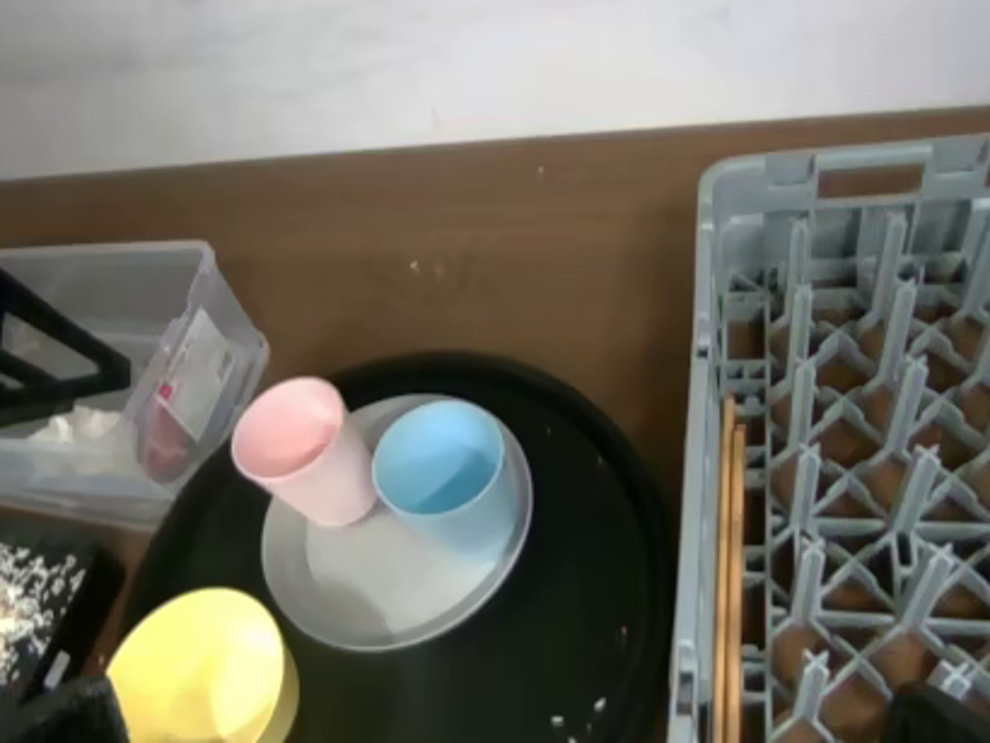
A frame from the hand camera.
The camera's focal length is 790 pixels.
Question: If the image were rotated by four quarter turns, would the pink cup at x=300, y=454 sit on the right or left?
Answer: left

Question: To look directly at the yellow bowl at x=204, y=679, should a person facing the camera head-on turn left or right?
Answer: right

